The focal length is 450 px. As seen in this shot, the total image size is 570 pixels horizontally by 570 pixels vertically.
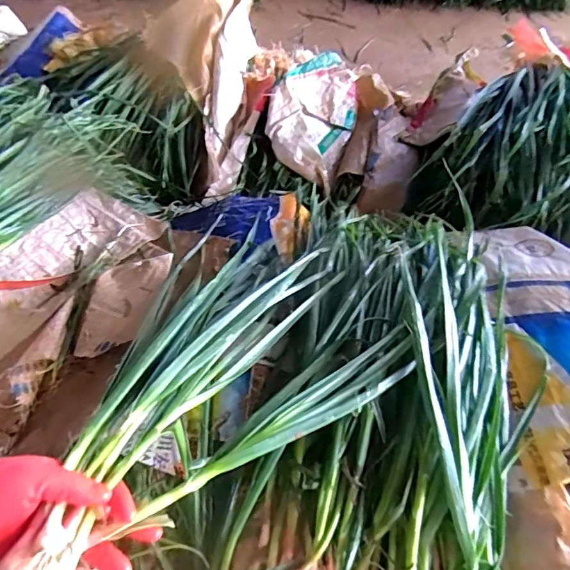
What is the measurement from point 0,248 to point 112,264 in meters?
0.18

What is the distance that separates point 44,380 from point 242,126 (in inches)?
29.54

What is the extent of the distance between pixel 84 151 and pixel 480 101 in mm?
860

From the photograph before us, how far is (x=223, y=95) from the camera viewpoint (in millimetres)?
1123

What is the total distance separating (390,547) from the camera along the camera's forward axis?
1.520 feet

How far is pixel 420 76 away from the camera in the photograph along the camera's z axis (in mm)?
2572

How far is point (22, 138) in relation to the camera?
76.6 centimetres

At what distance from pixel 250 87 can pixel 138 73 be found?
27.6 cm

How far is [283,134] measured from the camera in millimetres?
1046

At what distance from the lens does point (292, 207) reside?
810mm

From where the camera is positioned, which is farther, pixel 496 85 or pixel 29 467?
pixel 496 85

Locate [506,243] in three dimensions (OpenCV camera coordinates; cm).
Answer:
(39.8, -7.4, 80.2)

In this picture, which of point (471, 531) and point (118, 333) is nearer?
point (471, 531)

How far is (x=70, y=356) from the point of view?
0.61m

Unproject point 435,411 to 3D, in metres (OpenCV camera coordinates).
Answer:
(0.162, 0.135, 0.478)

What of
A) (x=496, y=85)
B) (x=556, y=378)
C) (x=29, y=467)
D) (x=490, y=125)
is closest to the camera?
(x=29, y=467)

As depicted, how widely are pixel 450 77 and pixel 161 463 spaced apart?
1186mm

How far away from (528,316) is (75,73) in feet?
3.75

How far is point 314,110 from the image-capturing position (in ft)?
3.71

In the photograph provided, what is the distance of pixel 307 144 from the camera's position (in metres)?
1.06

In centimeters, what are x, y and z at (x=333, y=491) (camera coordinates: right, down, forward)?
(5.2, 21.9, 47.4)

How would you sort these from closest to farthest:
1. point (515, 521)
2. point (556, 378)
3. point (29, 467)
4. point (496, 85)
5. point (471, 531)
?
point (29, 467), point (471, 531), point (515, 521), point (556, 378), point (496, 85)

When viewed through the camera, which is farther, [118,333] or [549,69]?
[549,69]
